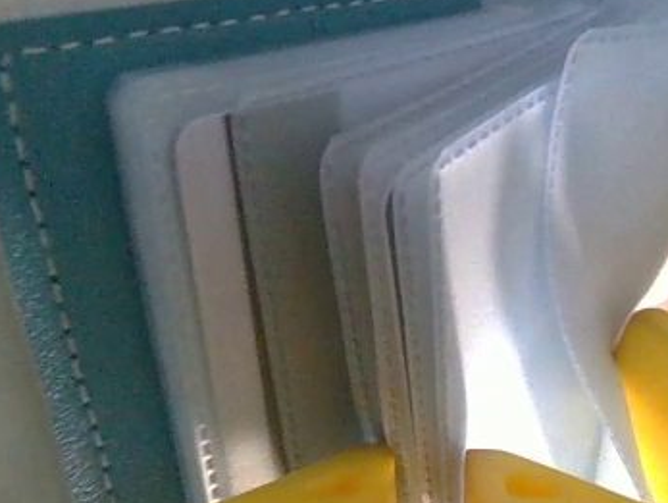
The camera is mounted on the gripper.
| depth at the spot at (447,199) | 0.08 meters |
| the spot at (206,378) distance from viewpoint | 0.09 meters |
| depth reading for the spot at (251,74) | 0.08 meters |
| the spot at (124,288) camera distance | 0.08 meters |
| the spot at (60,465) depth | 0.09 meters |
